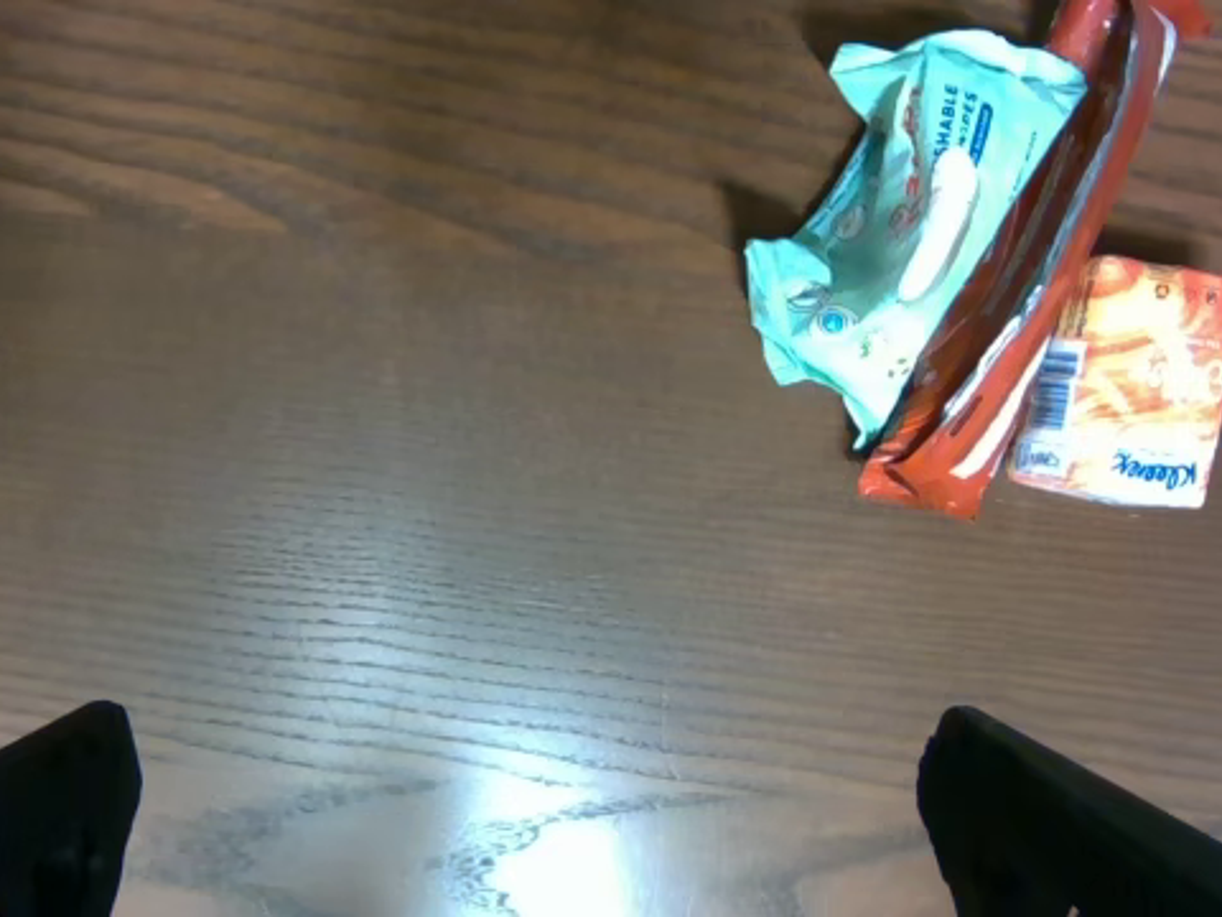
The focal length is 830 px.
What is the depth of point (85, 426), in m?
0.271
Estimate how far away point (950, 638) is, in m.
0.292
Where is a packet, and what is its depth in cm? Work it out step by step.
Pixel: (1131, 393)
Endpoints: (1102, 501), (1160, 269)
Apparent size = sqrt((1160 - 1102)^2 + (501 - 269)^2) = 239 px
Real size ≈ 7.2 cm
Distance = focal length * real size / apparent size = 830 * 7.2 / 239 = 25.0 cm
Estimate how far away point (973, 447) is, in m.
0.259
